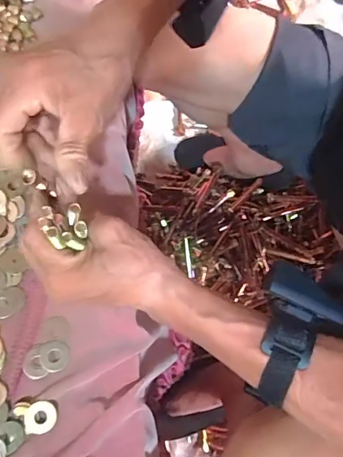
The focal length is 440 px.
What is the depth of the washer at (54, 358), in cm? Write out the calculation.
Edge pixels: (54, 339), (54, 373)
Real span ≈ 2.9 cm
Apparent span = 373 - 339 = 34 px
Depth = focal length · real span / apparent span = 440 · 2.9 / 34 = 37.5 cm
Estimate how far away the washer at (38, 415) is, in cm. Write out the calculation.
Edge pixels: (40, 400), (40, 435)
Real span ≈ 2.8 cm
Apparent span = 435 - 400 = 35 px
Depth = focal length · real span / apparent span = 440 · 2.8 / 35 = 35.2 cm
